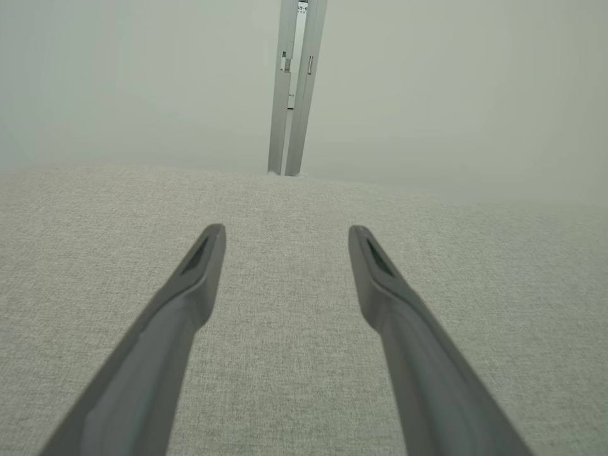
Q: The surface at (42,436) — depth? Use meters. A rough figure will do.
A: 0.14 m
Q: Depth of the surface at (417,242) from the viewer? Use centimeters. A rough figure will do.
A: 33 cm
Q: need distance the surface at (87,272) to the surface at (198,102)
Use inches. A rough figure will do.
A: 20 in
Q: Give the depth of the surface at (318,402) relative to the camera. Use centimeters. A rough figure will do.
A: 18 cm
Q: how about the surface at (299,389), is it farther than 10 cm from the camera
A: Yep
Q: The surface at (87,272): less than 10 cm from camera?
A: Nope
